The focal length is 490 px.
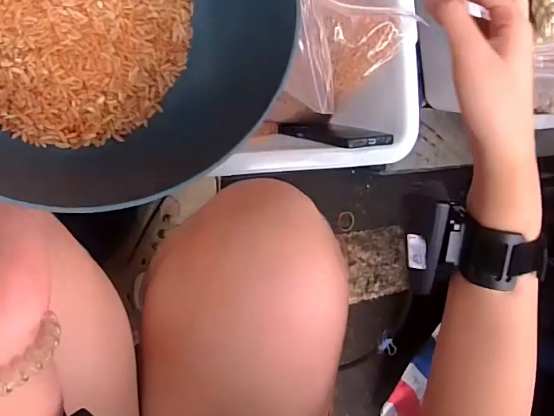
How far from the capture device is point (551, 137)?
1108mm

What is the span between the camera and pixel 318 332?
0.979ft

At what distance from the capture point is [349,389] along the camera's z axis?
41.01 inches

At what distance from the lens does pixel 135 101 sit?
8.25 inches

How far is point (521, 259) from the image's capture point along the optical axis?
10.31 inches

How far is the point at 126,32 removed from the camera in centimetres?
20.1

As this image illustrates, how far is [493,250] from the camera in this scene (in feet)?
0.890
